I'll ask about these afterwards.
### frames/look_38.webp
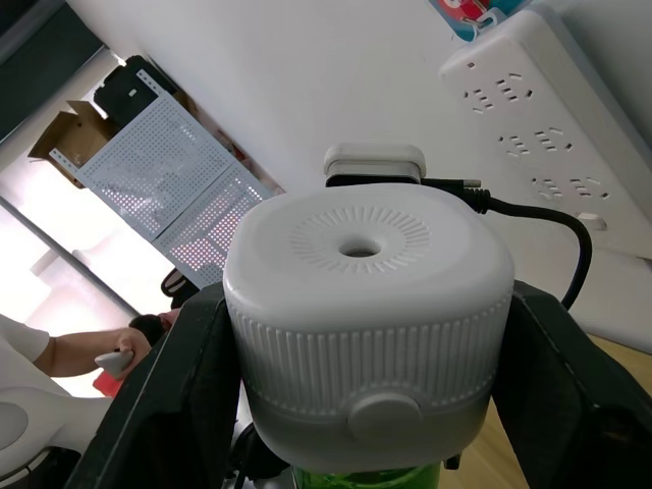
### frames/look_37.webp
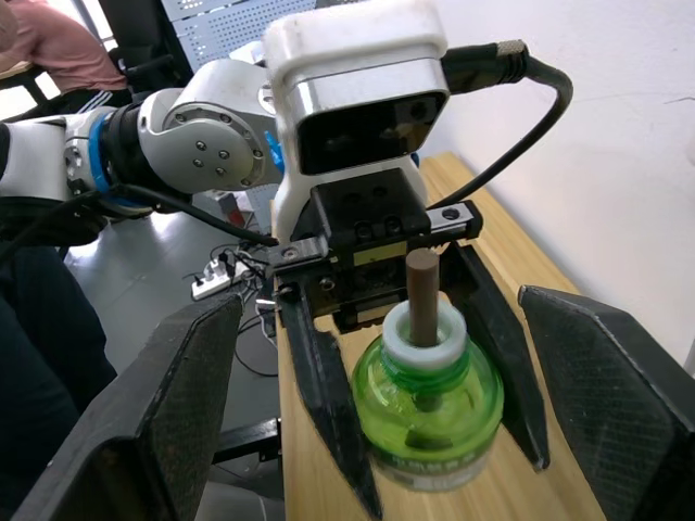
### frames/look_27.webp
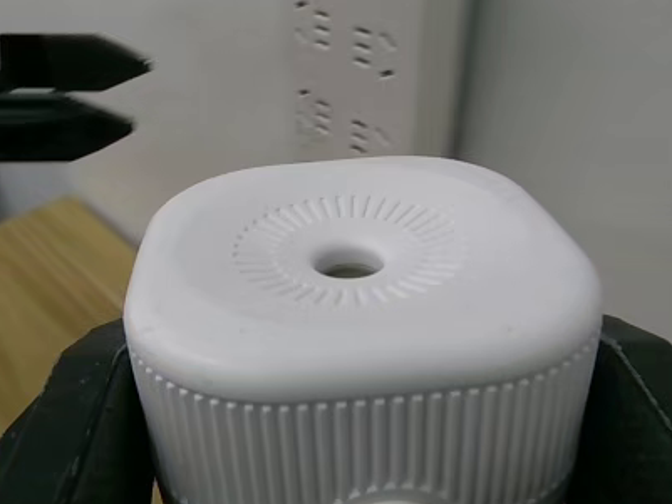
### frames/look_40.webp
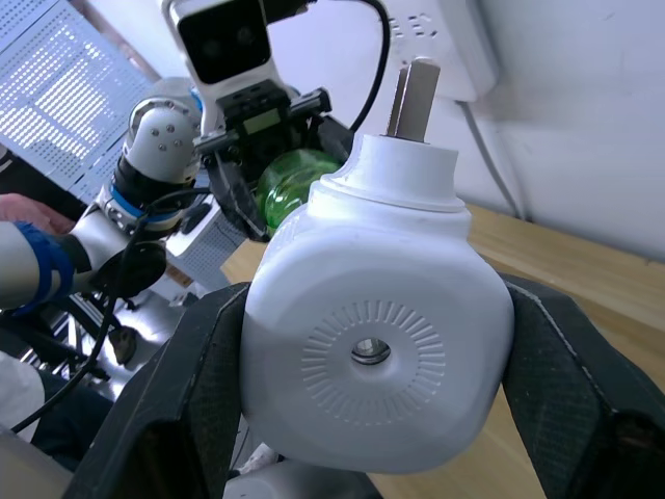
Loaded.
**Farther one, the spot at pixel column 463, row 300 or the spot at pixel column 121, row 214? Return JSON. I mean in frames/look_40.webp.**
{"result": "spot at pixel column 121, row 214"}

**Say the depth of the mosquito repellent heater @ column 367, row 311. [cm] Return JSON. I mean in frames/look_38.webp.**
{"result_cm": 6.6}

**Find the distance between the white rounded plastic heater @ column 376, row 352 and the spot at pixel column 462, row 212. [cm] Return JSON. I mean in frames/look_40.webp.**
{"result_cm": 3.5}

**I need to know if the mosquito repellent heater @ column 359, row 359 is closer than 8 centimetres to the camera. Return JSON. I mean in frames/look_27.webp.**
{"result": true}

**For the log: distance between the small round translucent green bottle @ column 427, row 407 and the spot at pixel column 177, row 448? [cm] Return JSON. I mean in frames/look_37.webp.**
{"result_cm": 6.5}

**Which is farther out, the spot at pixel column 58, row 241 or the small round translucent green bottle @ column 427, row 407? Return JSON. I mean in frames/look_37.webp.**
{"result": "spot at pixel column 58, row 241"}

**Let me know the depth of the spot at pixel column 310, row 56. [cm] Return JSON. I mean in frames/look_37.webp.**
{"result_cm": 9.5}

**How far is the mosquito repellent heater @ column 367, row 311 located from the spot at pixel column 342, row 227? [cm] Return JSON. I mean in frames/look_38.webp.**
{"result_cm": 2.8}

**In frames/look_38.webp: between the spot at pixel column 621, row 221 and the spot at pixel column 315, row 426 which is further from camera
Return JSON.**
{"result": "spot at pixel column 621, row 221"}

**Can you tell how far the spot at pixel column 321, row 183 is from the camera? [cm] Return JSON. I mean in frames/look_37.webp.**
{"result_cm": 14.5}

